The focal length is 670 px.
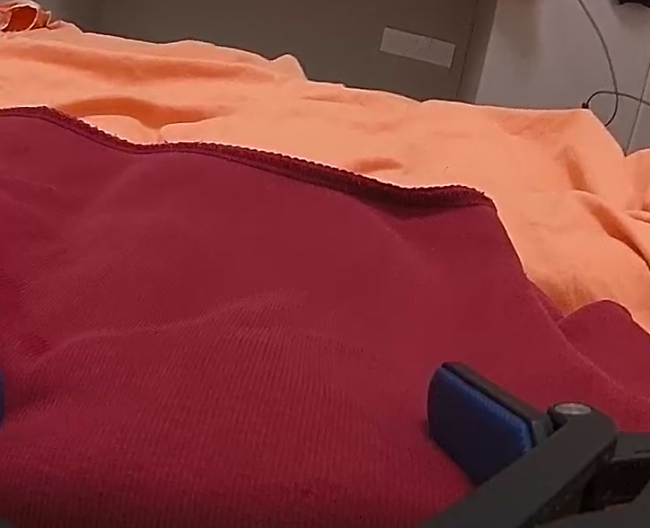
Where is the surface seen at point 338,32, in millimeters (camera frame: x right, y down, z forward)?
(59, -784, 2195)

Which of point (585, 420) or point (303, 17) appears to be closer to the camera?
point (585, 420)

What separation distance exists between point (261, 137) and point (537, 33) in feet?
4.642

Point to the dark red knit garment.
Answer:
(163, 267)

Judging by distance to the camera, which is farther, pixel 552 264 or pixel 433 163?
pixel 433 163

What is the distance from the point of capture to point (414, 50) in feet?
7.173

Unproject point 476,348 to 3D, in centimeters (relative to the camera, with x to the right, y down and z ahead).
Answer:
(4.8, 2.7, 20.7)

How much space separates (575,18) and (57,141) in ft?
5.330

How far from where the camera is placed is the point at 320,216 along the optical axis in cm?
30.8

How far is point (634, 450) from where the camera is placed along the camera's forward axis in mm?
88

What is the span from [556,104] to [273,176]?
154.7 cm

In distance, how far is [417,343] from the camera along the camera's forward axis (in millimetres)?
207

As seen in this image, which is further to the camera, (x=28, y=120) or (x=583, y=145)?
(x=583, y=145)

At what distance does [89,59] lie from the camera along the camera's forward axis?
578 mm

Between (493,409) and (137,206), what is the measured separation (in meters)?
0.201

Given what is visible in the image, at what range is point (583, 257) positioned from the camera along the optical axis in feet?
1.151

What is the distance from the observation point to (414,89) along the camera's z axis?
2.229 metres

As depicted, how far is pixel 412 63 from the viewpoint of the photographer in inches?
86.59
